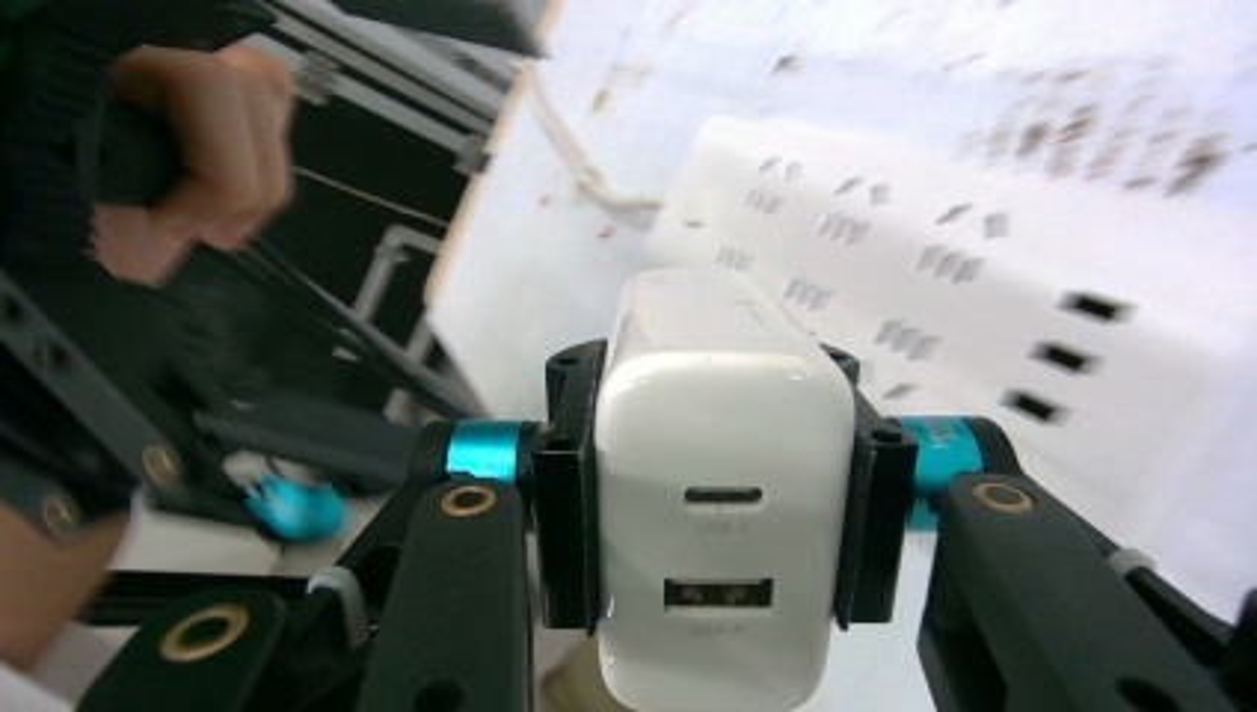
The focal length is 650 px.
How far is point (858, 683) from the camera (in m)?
0.20
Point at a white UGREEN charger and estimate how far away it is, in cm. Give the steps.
Position in the image: (727, 401)
Endpoints: (600, 490), (846, 490)
Apparent size = 846 - 600 = 246 px
Physical size: about 3.0 cm
Distance from the camera = focal length * physical size / apparent size = 650 * 3.0 / 246 = 7.9 cm
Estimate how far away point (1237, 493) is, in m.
0.15
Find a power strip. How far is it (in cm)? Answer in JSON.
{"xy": [1036, 304], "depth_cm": 16.5}
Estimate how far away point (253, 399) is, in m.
0.12
